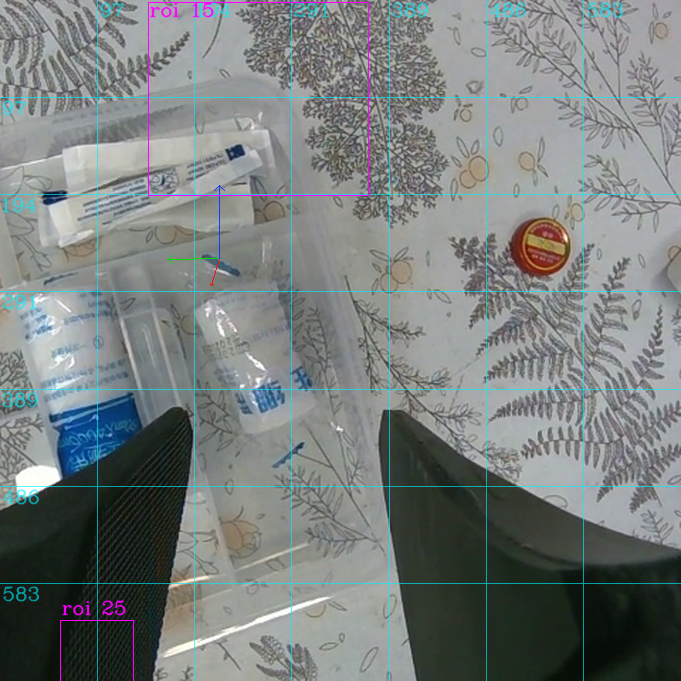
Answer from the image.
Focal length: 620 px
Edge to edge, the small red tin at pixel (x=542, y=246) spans 0.028m.
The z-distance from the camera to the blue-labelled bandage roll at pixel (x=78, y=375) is 0.215m.
